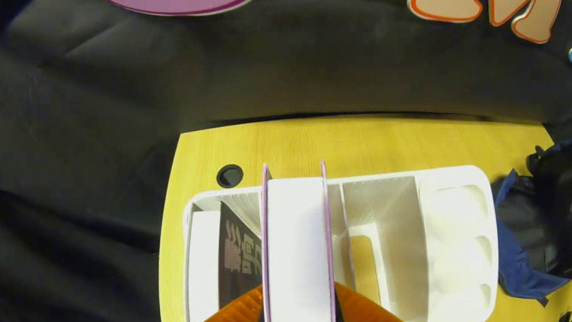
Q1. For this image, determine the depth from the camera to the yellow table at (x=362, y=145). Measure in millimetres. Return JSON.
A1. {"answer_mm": 434}

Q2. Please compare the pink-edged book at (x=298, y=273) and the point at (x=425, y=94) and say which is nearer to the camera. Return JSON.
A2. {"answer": "pink-edged book at (x=298, y=273)"}

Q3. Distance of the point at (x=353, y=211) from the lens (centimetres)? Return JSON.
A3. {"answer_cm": 30.6}

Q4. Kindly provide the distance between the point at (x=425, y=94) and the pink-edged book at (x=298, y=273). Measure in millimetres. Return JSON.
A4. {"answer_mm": 409}

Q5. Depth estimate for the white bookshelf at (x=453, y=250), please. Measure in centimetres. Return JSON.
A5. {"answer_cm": 19.7}

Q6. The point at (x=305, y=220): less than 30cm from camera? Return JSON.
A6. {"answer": true}

